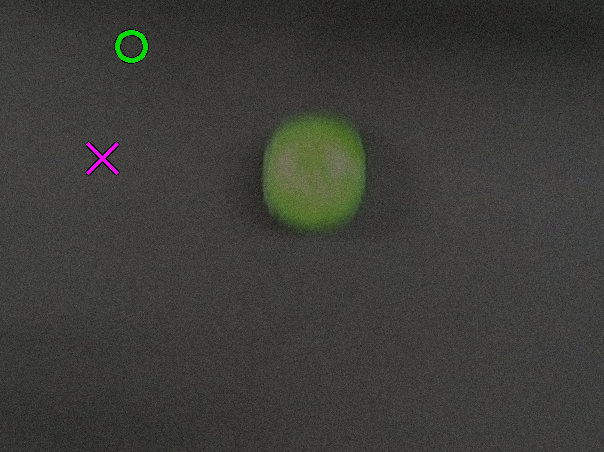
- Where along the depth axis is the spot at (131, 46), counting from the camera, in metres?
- ~0.558m
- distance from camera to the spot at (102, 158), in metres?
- ~0.565m
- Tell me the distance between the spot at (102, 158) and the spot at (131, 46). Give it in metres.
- ~0.081m
